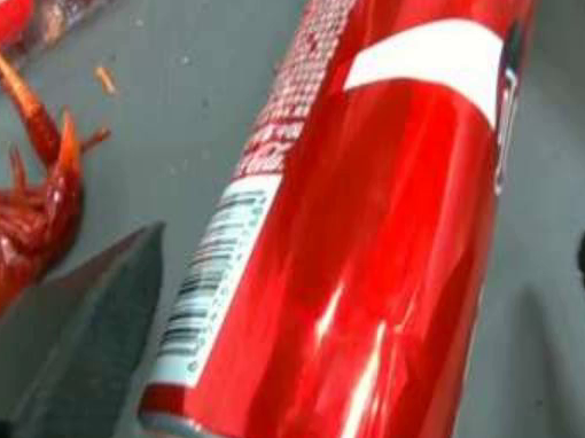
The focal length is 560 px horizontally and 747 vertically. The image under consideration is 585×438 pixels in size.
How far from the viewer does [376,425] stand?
83 millimetres

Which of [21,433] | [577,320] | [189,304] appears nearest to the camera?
[21,433]

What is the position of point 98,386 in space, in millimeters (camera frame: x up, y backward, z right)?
(-22, -96, -33)

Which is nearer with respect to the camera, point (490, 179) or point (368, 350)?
point (368, 350)

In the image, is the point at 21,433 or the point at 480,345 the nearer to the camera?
the point at 21,433

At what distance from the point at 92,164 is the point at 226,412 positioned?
0.123m

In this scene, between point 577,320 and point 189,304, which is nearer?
point 189,304

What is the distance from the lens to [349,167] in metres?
0.100

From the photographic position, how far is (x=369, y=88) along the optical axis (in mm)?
107

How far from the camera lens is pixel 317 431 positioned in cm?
8.1

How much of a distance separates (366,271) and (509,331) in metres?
0.061

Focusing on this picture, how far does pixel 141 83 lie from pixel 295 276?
129 mm

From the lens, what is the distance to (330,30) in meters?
0.121

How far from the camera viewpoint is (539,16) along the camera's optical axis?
0.179 meters

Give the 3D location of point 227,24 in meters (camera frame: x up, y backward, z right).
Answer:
(0.053, -0.208, -0.024)

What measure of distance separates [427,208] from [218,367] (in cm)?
4.1

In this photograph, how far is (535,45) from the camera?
0.569 feet

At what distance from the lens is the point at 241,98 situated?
188 millimetres

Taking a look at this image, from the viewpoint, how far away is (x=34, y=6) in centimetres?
20.6

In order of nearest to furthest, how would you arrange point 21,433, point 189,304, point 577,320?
point 21,433 < point 189,304 < point 577,320

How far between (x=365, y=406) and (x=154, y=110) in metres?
0.134

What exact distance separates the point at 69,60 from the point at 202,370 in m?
0.155

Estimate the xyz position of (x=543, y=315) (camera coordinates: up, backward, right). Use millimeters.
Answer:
(-18, -133, 62)
